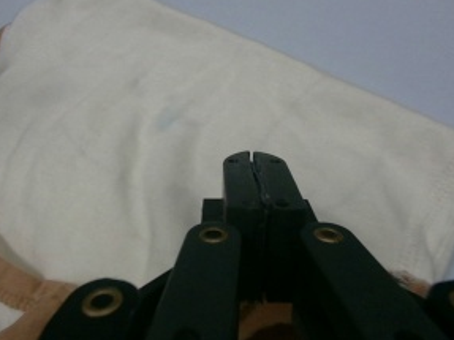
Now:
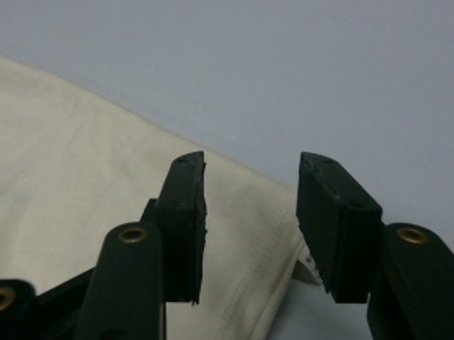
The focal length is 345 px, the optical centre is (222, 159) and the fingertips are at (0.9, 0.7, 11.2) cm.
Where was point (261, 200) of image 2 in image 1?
[440, 141]
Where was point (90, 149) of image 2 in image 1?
[257, 88]
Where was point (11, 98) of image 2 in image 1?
[173, 41]
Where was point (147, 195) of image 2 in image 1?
[320, 132]
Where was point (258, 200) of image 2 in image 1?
[437, 142]
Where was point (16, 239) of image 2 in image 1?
[197, 155]
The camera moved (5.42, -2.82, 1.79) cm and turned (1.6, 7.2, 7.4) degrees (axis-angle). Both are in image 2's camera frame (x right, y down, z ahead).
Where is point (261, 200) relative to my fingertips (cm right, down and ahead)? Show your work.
Match in image 1: (440, 141)
Lens distortion: small
Corrected for the turn = (440, 141) rotated by (-1.6, -7.2, -7.4) degrees = (380, 128)
Parallax in x = 380 - 261 = 119 px
Pixels from centre = 380 - 222 = 158 px
Depth = (focal length × move right - pixels from centre × move ahead) / parallax = (345 × 5.42 - 158 × 1.79) / 119 = (1869.9 - 282.82) / 119 = 1587.08 / 119 = 13.3 cm
Right of the camera = (x - centre x) × depth / focal length = (261 - 222) × 13.3 / 345 = 1.5 cm
Down from the camera = (y - centre y) × depth / focal length = (200 - 159) × 13.3 / 345 = 1.6 cm
Offset = (right, down, depth) - fingertips = (1.5, 1.6, 13.3) - (0.9, 0.7, 11.2) = (0.6, 0.9, 2.1) cm
Between the fingers? no
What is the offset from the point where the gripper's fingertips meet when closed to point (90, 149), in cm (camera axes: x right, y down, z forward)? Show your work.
Match in image 1: (257, 88)
Lens distortion: small
Corrected for the turn = (257, 88) rotated by (-1.6, -7.2, -7.4) degrees = (205, 97)
Parallax in x = 205 - 90 = 115 px
Pixels from centre = 205 - 222 = -17 px
Depth = (focal length × move right - pixels from centre × move ahead) / parallax = (345 × 5.42 - (-17) × 1.79) / 115 = (1869.9 - (-30.43)) / 115 = 1900.33 / 115 = 16.5 cm
Right of the camera = (x - centre x) × depth / focal length = (90 - 222) × 16.5 / 345 = -6.3 cm
Down from the camera = (y - centre y) × depth / focal length = (149 - 159) × 16.5 / 345 = -0.5 cm
Offset = (right, down, depth) - fingertips = (-6.3, -0.5, 16.5) - (0.9, 0.7, 11.2) = (-7.2, -1.2, 5.3) cm
Between the fingers? no
